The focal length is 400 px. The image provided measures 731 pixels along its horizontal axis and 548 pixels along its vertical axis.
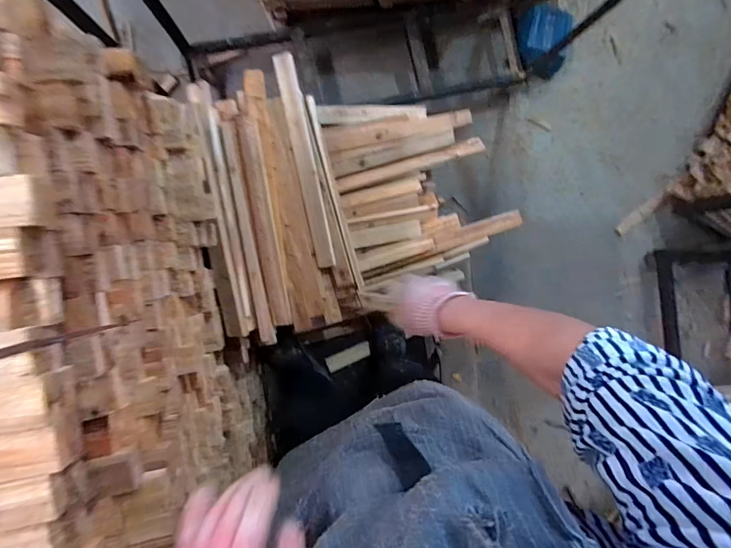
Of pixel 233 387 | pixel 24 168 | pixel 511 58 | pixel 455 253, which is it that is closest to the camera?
pixel 24 168

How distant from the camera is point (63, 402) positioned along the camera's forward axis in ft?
1.217

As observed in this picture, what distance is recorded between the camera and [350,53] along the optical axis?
2.005 meters

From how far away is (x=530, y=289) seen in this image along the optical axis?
235.4 centimetres

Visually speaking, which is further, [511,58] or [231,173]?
[511,58]

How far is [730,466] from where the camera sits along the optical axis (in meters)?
0.181

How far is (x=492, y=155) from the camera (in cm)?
214.0

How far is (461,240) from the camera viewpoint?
1.137 m

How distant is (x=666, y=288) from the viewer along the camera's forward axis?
88.23 inches

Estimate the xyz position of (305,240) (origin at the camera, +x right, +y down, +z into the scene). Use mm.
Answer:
(-151, -87, 1013)

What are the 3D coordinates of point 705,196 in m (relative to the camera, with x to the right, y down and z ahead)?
(1.762, -0.404, 1.963)

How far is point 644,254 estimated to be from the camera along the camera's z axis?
218.0 centimetres

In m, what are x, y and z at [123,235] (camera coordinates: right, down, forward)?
(-0.304, -0.050, 0.506)

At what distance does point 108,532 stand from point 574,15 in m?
2.700

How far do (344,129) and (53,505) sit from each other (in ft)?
2.939

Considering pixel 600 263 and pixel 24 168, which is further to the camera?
pixel 600 263

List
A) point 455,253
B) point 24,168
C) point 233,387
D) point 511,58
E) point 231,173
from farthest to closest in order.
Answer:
point 511,58
point 455,253
point 233,387
point 231,173
point 24,168

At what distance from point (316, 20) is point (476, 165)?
1116mm

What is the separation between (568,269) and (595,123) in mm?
856

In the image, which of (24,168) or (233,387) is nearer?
(24,168)

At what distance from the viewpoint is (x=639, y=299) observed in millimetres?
2293

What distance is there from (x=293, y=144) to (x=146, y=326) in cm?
58.7

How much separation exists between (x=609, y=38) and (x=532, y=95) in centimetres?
49.9
